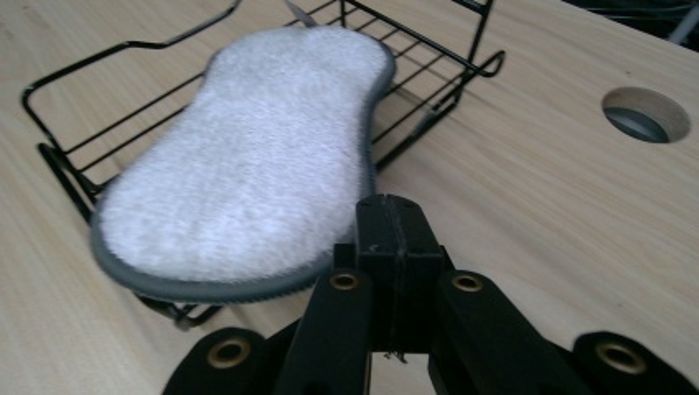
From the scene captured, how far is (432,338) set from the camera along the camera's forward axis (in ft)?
0.248

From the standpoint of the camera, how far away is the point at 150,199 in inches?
5.07

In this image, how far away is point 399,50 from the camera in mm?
263

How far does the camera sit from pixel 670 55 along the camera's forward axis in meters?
0.250

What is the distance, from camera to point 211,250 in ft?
0.381

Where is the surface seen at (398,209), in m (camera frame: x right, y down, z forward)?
(0.013, 0.003, 0.094)

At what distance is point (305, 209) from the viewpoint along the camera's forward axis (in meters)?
0.124

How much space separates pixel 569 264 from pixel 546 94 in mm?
120

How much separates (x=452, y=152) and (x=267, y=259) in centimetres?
13.6

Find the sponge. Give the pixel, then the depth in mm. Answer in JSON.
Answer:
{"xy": [248, 165], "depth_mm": 138}

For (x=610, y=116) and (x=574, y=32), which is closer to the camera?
(x=610, y=116)

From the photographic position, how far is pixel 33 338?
16.2cm

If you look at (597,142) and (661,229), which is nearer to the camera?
(661,229)

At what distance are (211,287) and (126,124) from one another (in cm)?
17.6

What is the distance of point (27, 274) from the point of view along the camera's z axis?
179 mm

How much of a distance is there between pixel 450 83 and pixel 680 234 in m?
0.150

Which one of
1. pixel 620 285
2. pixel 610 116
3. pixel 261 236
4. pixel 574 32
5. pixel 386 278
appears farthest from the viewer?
pixel 574 32

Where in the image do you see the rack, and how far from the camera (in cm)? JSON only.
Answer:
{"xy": [66, 165], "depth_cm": 16.7}

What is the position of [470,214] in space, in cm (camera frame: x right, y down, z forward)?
(6.4, 0.9, 18.8)
